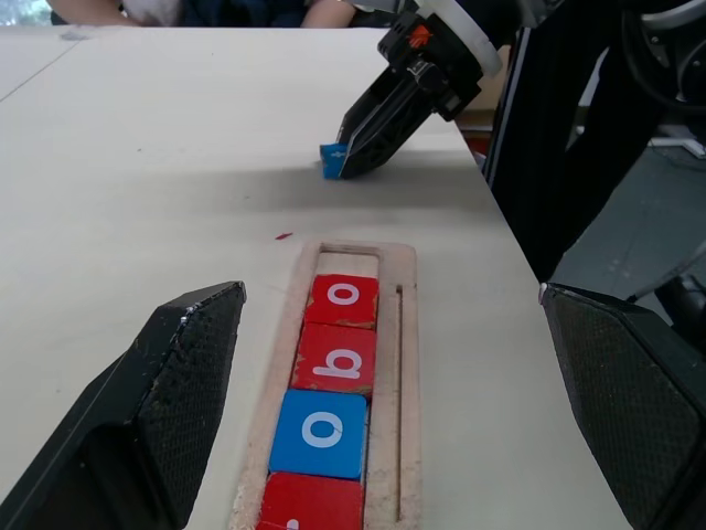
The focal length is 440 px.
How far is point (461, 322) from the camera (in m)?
0.21
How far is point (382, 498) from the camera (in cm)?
14.2
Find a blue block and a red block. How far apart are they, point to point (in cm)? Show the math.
Blue block: pixel (320, 433), depth ≈ 15.3 cm
Red block: pixel (298, 501), depth ≈ 13.6 cm
Gap across the image ≈ 1.6 cm
Depth gap = 15.3 - 13.6 = 1.7 cm
Total distance = √(gap across the image² + depth gap²) = √(1.6² + 1.7²) = 2.3 cm
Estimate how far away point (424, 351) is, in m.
0.19
